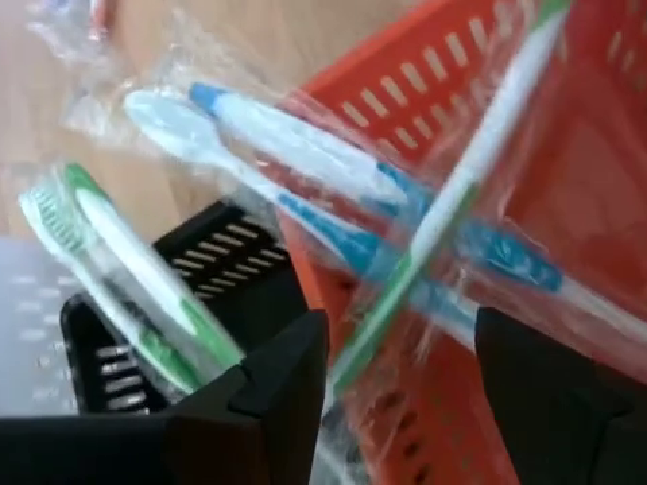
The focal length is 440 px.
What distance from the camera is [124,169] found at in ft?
0.817

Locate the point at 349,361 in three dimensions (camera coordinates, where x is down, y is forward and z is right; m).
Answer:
(0.032, 0.116, 0.007)

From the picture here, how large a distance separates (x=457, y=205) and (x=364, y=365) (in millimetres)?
50

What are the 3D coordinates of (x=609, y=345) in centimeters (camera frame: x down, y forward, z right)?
(2.8, 11.3, 7.9)

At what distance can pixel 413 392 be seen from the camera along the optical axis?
0.427 ft

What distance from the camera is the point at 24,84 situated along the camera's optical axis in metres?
0.306

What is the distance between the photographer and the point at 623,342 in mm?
112

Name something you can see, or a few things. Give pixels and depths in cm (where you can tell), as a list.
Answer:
- green toothbrush [464, 175]
- orange tray [624, 160]: 13.0 cm
- black tray [214, 256]: 16.6 cm

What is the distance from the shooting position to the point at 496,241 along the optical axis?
0.114 m

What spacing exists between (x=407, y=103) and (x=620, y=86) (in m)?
0.066

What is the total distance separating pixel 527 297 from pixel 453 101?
0.065 metres

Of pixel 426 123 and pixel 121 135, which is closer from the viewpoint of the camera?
pixel 426 123

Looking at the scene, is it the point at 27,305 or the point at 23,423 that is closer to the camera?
the point at 23,423

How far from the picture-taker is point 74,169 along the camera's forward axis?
0.162m

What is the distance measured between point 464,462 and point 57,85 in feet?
1.022

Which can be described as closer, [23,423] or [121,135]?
[23,423]

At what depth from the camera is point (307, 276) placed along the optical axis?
0.391 ft

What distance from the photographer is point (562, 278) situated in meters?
0.114
